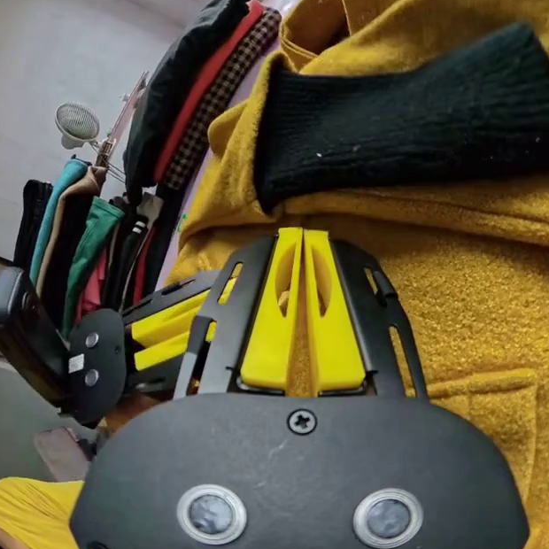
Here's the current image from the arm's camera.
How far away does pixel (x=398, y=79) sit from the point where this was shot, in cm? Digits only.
11.2

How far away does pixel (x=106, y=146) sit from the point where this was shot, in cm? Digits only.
96.6

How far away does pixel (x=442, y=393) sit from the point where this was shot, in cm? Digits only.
9.2

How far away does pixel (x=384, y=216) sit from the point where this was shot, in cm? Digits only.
12.9

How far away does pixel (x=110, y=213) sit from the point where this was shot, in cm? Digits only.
54.5

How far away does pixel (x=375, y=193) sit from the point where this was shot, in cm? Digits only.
12.3

